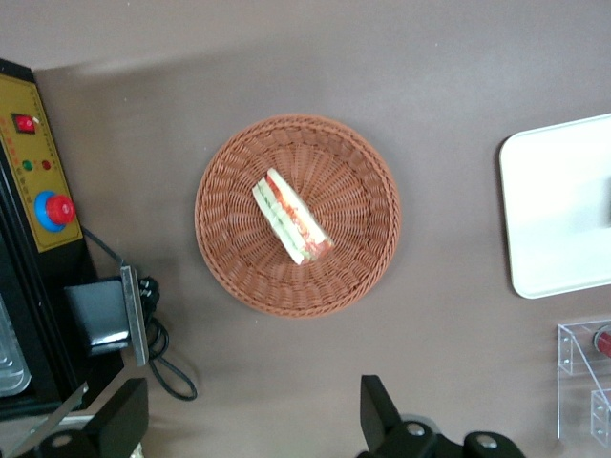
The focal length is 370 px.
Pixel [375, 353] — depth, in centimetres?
~63.2 centimetres.
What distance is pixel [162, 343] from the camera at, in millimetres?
~631 millimetres.
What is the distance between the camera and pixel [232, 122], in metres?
~0.562 metres.
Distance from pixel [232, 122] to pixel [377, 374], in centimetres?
~48.2 centimetres.
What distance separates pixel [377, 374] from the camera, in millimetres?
~639 millimetres.
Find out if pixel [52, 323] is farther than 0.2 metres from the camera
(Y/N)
Y.
